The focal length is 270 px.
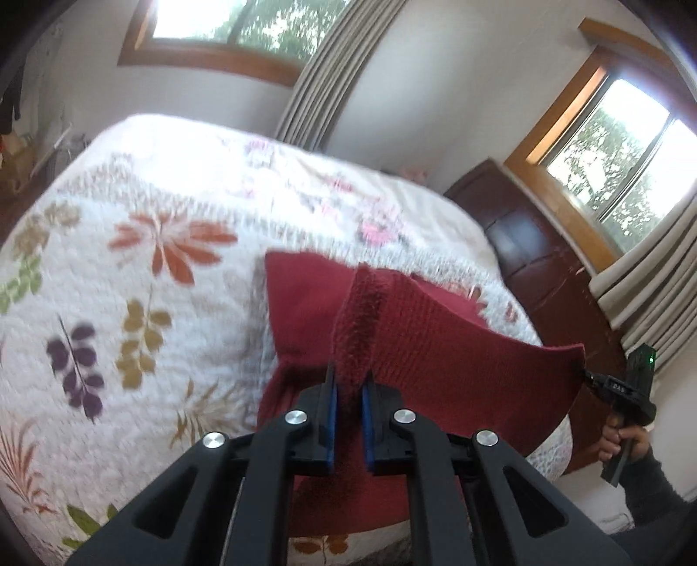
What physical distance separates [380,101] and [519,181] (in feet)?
3.596

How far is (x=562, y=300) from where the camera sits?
98.4cm

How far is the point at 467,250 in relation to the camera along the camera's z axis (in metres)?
1.144

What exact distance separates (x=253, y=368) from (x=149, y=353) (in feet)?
0.419

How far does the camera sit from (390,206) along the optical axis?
1.139 m

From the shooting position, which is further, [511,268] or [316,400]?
[511,268]

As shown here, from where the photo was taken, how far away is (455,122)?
66.54 inches

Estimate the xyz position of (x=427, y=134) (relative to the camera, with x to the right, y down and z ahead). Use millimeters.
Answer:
(632, -1300, 1775)

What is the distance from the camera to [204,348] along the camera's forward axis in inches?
10.69

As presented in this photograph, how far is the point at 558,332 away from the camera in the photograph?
3.170 feet

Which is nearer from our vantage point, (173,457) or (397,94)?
(173,457)

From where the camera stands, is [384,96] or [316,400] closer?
[316,400]

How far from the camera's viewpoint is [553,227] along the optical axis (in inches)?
42.92

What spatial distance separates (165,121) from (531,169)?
2061 mm

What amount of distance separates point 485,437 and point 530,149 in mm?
1966

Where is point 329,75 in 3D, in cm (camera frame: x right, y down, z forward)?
(-11.8, -142.9, 128.5)

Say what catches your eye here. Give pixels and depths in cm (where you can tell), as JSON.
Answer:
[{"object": "bed", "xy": [131, 261]}, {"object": "dark wooden headboard", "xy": [536, 261], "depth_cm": 113.6}]

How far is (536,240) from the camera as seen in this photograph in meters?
1.153
